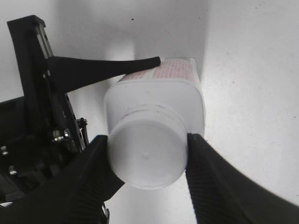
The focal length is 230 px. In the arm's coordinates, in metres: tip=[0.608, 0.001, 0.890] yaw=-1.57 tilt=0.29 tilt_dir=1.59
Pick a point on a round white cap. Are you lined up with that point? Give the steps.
Round white cap: at (147, 156)
Going straight down, the gripper lands at: (148, 151)
Error right in the image: about 0.004 m
Error up in the image: about 0.007 m (measured parallel to the ground, though from here the point appears below the landing spot)
Image right, in the arm's axes = (cos(yaw), sin(yaw)) = (cos(-1.57), sin(-1.57)) = (0.001, -1.000)
Image up, in the arm's axes = (-sin(yaw), cos(yaw)) = (1.000, 0.001)
Move = error right * image right + error up * image up = 0.004 * (0.001, -1.000) + 0.007 * (1.000, 0.001) = (0.007, -0.004) m
New position = tip + move = (0.608, 0.001) + (0.007, -0.004) = (0.615, -0.003) m
Distance to move = sqrt(0.007^2 + (-0.004)^2) = 0.008 m
Lined up (within 0.02 m)? 0.008 < 0.02, so yes
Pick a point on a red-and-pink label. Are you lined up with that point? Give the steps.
Red-and-pink label: at (172, 71)
Going straight down, the gripper lands at: (148, 151)
Error right in the image: about 0.005 m
Error up in the image: about 0.033 m
Image right, in the arm's axes = (cos(yaw), sin(yaw)) = (cos(-1.57), sin(-1.57)) = (0.001, -1.000)
Image up, in the arm's axes = (-sin(yaw), cos(yaw)) = (1.000, 0.001)
Move = error right * image right + error up * image up = 0.005 * (0.001, -1.000) + 0.033 * (1.000, 0.001) = (0.033, -0.005) m
New position = tip + move = (0.608, 0.001) + (0.033, -0.005) = (0.641, -0.004) m
Distance to move = sqrt(0.033^2 + (-0.005)^2) = 0.033 m
Lined up (within 0.02 m)? 0.033 >= 0.02, so no
